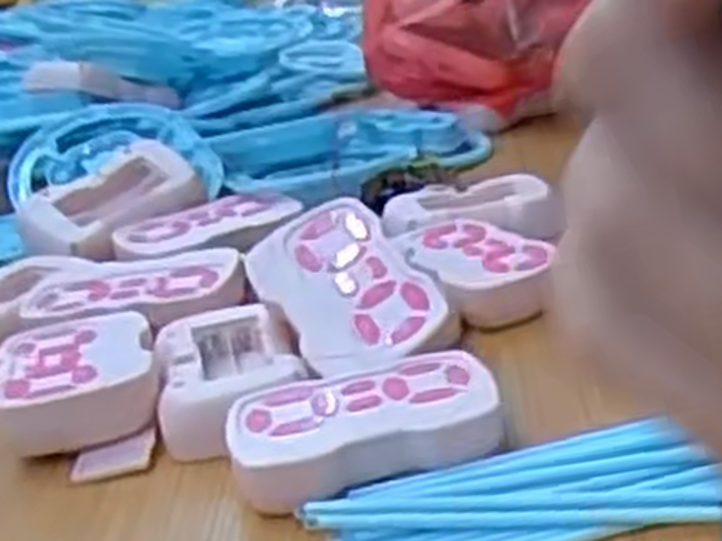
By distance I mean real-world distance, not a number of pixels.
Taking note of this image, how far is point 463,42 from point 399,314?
38.0cm

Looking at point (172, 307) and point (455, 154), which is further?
point (455, 154)

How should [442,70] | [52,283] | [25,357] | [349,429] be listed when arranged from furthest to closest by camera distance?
[442,70]
[52,283]
[25,357]
[349,429]

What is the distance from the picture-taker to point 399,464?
0.394 m

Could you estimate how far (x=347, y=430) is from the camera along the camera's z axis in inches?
15.73

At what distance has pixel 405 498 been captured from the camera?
37.9 centimetres

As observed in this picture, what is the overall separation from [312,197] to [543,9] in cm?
24.4

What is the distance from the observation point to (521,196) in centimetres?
60.6

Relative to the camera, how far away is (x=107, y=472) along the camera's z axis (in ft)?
1.452

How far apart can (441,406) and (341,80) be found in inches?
22.41

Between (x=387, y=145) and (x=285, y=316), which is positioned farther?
(x=387, y=145)

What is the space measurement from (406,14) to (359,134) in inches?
4.37

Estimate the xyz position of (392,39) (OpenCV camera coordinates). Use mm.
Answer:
(22, -153, 797)

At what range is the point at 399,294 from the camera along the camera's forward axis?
1.525 feet

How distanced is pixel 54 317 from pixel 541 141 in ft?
1.242

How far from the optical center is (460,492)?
377mm

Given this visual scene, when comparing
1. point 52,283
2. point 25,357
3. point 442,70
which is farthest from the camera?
point 442,70

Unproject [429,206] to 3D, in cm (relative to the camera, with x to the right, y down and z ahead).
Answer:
(3.5, -3.2, 60.3)

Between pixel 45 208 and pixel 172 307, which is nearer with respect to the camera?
pixel 172 307

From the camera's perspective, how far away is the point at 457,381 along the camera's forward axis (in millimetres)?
421

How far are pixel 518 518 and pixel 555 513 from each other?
0.011 m

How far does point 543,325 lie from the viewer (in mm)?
507

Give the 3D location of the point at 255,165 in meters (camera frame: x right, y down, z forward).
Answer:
(-0.057, -0.061, 0.710)
